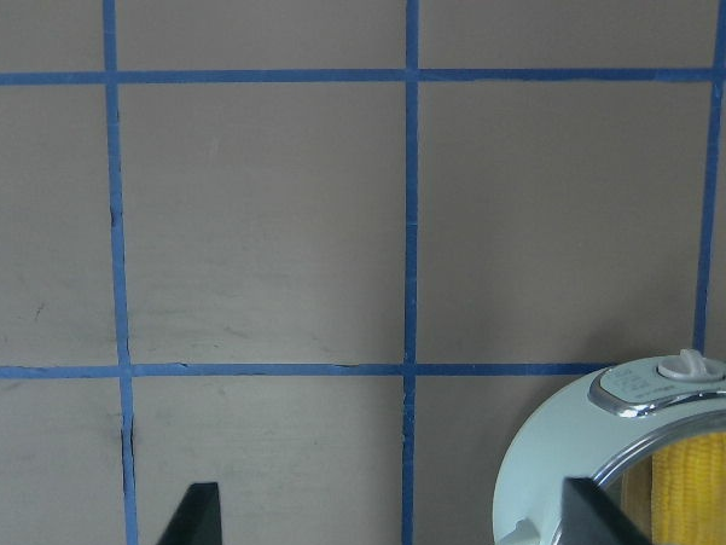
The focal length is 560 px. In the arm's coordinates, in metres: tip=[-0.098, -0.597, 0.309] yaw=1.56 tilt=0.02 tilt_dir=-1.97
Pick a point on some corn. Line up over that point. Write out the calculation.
Corn: pixel (690, 468)
Spot straight below the gripper: (365, 325)
Error right in the image ≈ 0.220 m
Error up in the image ≈ -0.086 m
Image right, in the arm's axes = (cos(yaw), sin(yaw)) = (cos(1.56), sin(1.56)) = (0.011, 1.000)
Image up, in the arm's axes = (-sin(yaw), cos(yaw)) = (-1.000, 0.011)
Move = error right * image right + error up * image up = 0.220 * (0.011, 1.000) + (-0.086) * (-1.000, 0.011) = (0.088, 0.219) m
New position = tip + move = (-0.098, -0.597) + (0.088, 0.219) = (-0.010, -0.378) m
Length of the move = sqrt(0.088^2 + 0.219^2) = 0.236 m
Already lined up (within 0.02 m)? 0.236 >= 0.02, so no
